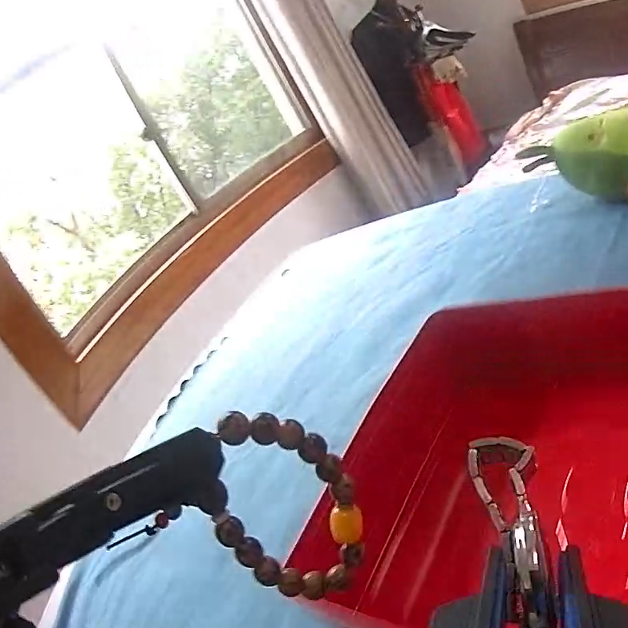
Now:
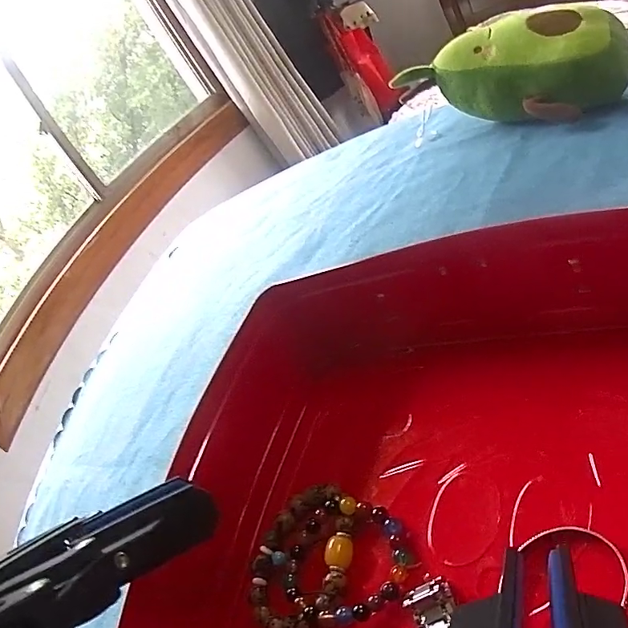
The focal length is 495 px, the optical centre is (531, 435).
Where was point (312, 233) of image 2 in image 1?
[441, 274]
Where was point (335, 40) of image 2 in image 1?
[425, 91]
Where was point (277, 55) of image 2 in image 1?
[371, 100]
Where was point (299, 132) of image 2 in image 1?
[388, 176]
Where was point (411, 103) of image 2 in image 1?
[504, 163]
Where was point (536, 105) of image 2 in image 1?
out of view
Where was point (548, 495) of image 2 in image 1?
out of view
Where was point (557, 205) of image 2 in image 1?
out of view
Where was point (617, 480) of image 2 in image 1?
out of view
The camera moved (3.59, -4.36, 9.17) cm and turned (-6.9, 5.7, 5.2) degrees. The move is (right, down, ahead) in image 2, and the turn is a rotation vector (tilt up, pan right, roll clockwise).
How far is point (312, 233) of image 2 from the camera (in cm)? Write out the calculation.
Match in image 1: (441, 274)
Lens distortion: too large to triangulate
Depth: about 41.7 cm
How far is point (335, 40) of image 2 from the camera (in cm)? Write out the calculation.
Match in image 1: (425, 91)
Lens distortion: too large to triangulate
Depth: about 152.4 cm
